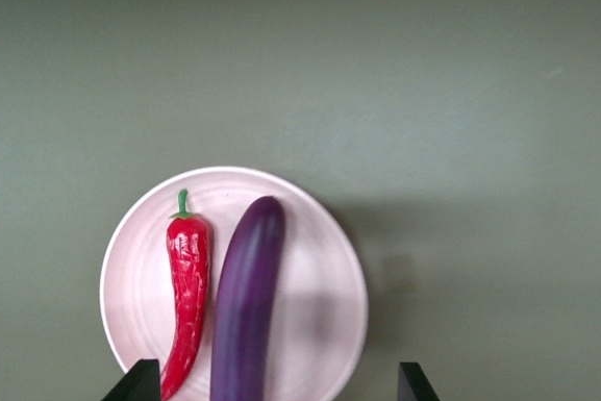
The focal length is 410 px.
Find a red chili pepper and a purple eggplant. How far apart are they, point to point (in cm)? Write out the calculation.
Red chili pepper: pixel (189, 232), depth ≈ 28.6 cm
Purple eggplant: pixel (248, 277), depth ≈ 26.6 cm
Offset in the image plane ≈ 5.3 cm
Depth offset = 28.6 - 26.6 = 2.0 cm
Total distance = √(offset in the image plane² + depth offset²) = √(5.3² + 2.0²) = 5.7 cm
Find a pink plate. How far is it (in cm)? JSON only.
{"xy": [320, 310], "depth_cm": 29.5}
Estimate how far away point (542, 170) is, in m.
0.271
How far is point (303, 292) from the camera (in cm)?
29.6
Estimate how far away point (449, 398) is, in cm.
29.4
